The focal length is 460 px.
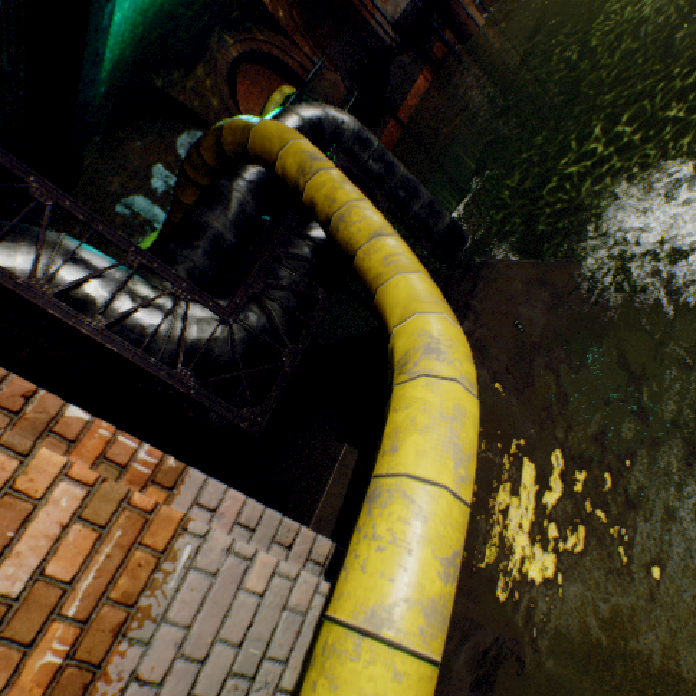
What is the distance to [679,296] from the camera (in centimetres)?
238

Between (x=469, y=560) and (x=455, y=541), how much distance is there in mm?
798

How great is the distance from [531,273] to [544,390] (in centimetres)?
95

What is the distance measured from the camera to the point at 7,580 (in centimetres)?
121

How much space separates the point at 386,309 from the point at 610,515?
147cm

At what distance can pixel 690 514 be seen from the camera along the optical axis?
5.90ft

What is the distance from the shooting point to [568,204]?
12842 mm

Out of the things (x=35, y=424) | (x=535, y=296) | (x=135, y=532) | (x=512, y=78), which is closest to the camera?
(x=135, y=532)

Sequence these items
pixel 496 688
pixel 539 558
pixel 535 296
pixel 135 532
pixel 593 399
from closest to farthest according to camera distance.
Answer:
pixel 135 532
pixel 496 688
pixel 539 558
pixel 593 399
pixel 535 296

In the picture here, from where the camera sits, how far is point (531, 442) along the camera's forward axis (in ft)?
8.09

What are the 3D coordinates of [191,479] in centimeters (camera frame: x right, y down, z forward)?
(-59, 50, 177)

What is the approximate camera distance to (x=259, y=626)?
1.54m

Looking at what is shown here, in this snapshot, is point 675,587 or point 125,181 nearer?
point 675,587

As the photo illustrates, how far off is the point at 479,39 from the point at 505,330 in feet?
53.0

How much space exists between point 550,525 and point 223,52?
16.1 meters

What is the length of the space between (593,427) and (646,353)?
48cm

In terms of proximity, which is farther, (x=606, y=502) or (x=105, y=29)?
(x=105, y=29)

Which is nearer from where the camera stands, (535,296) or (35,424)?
(35,424)

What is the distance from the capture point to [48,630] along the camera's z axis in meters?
1.24

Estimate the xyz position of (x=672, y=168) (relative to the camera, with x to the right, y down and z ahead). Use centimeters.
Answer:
(760, -419, 1053)

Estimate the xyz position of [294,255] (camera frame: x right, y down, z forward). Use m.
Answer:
(-0.45, -0.78, 3.88)

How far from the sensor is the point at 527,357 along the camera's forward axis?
2.78 metres

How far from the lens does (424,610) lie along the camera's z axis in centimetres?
144
